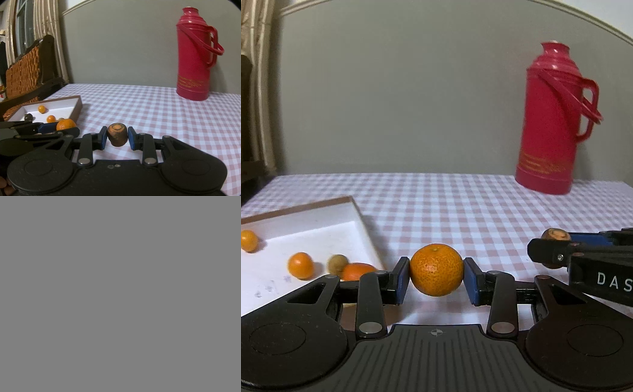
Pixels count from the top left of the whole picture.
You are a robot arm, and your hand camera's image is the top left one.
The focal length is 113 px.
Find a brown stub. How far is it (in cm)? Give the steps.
Position in the image: (117, 136)
Edges: (116, 122), (118, 147)
Size in the image = √((118 - 116)² + (147 - 122)²) = 25 px
True size ≈ 3.1 cm
Depth = focal length · true size / size in the image = 113 · 3.1 / 25 = 14.0 cm
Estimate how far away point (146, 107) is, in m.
0.365
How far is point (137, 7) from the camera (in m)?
0.398
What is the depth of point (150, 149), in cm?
7.0
